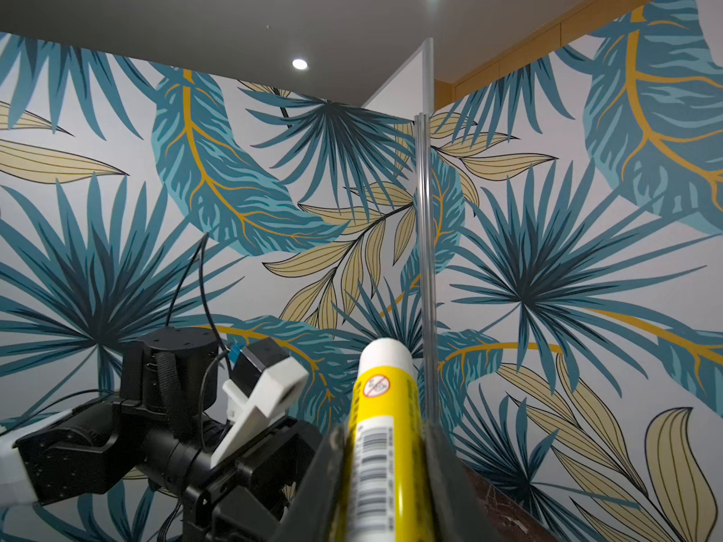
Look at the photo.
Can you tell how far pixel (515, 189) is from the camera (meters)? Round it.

The camera is 0.67 meters from pixel (515, 189).

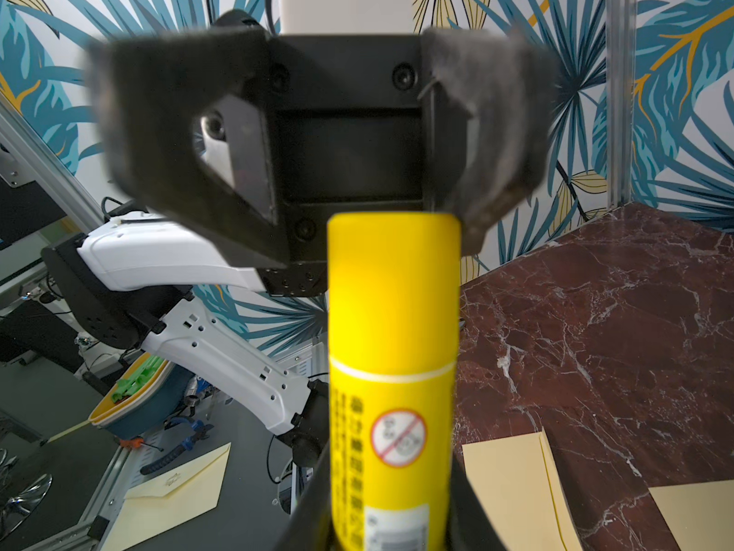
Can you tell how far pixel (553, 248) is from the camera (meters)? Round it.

The camera is 0.66 meters from pixel (553, 248).

